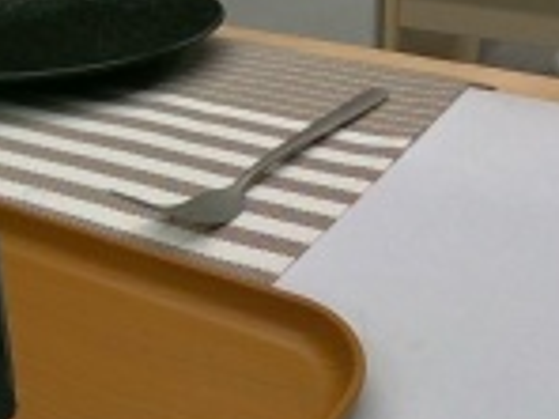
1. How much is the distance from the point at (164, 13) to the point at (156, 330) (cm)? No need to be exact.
31 centimeters
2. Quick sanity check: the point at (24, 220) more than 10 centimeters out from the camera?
yes
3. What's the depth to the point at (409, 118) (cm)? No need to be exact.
41 centimeters
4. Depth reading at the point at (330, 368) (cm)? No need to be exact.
24 centimeters
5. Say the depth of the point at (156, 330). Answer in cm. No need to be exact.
25 centimeters
